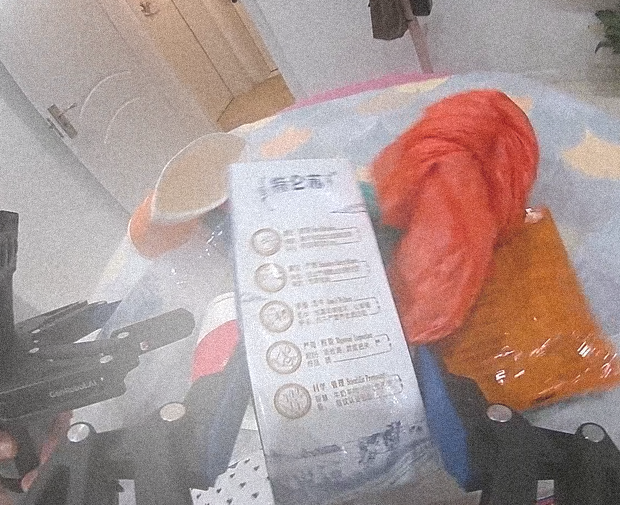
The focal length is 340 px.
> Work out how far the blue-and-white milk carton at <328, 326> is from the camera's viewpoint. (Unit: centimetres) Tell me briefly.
Estimated at 10.5 cm.
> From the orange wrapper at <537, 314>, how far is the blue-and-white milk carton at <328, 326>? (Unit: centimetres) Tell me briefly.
Straight line: 9.2 cm.
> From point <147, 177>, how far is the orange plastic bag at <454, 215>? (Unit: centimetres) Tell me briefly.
Roughly 180.5 cm.
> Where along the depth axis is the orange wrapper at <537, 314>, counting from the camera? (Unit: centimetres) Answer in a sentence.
It's roughly 12.0 cm from the lens.
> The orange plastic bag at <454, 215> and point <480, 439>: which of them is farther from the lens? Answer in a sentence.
The orange plastic bag at <454, 215>, it's more distant.
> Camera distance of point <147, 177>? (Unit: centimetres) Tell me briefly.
Approximately 162.1 cm.
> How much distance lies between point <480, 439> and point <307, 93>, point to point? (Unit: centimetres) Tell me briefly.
Estimated: 184.7 cm.
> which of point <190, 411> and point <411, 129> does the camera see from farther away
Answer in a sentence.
Point <411, 129> is further.
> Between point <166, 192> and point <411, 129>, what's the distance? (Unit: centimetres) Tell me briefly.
Approximately 14.6 cm.
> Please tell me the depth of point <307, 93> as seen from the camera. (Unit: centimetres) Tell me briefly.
167.8 cm from the camera.
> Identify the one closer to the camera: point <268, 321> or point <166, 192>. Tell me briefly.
Closer: point <268, 321>
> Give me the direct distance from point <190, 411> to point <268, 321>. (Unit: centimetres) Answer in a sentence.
The distance is about 3.8 cm.
